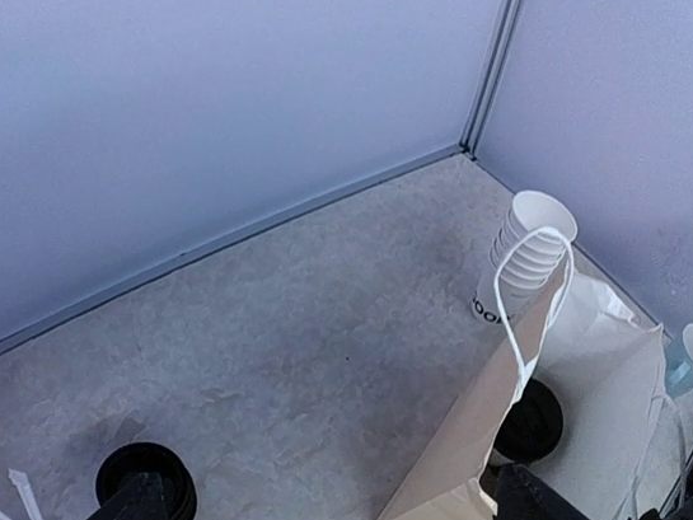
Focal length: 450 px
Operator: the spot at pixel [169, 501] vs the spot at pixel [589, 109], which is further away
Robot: The spot at pixel [589, 109]
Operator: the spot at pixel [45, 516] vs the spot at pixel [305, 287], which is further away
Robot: The spot at pixel [305, 287]
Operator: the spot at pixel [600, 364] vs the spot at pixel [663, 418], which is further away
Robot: The spot at pixel [663, 418]
